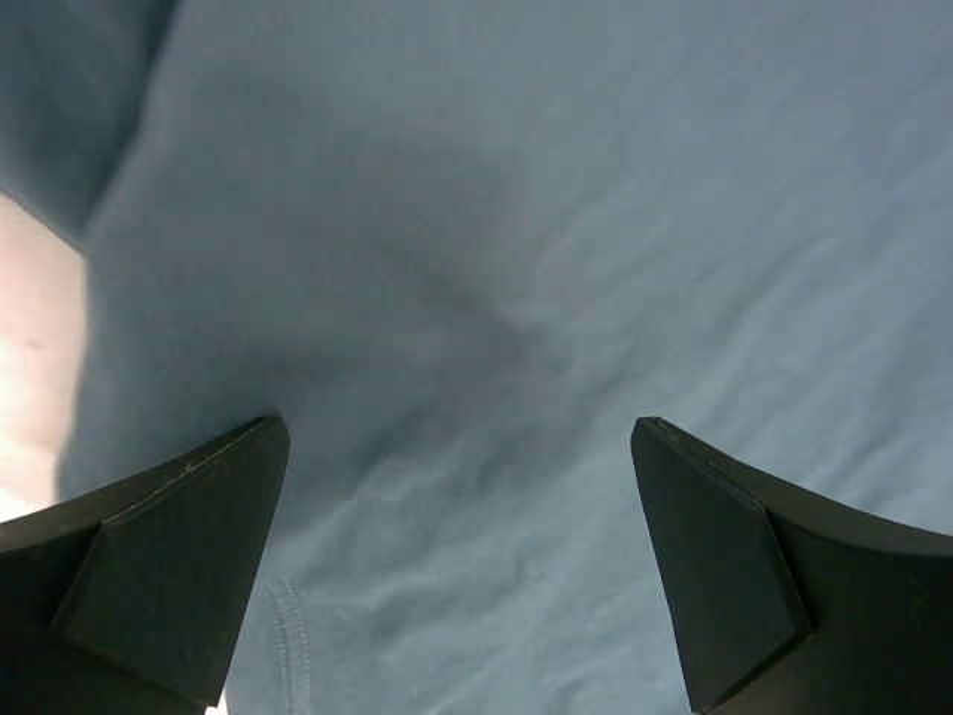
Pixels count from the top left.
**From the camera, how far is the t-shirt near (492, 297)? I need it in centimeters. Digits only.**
17.1

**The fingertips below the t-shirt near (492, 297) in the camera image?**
yes

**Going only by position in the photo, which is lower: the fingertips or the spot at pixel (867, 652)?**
the spot at pixel (867, 652)

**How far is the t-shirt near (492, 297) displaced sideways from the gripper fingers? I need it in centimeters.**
0.9 to the right

